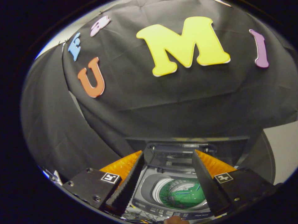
(1) Give an estimate of the distance between the black cloth wall at pixel <185, 105> and point <243, 62>. Round it.
Solution: 42 centimetres
(2) Depth reading at the black cloth wall at pixel <185, 105>? Round it.
Solution: 50 centimetres
(3) I'd like the distance from the camera to point <243, 62>. Round it.
Solution: 24 centimetres
